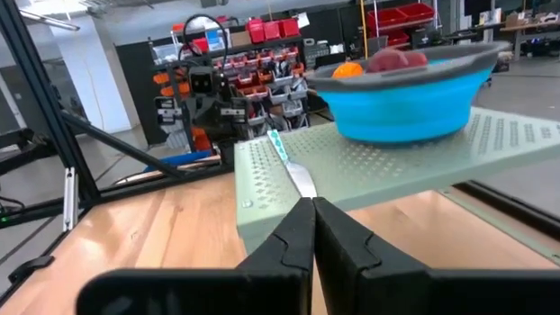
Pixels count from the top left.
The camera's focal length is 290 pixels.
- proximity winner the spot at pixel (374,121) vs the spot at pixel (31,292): the spot at pixel (374,121)
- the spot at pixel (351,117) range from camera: 0.293 m
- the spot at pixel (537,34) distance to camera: 4.948 m
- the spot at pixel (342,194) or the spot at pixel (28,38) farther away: the spot at pixel (28,38)
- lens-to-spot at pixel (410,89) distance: 0.238 m
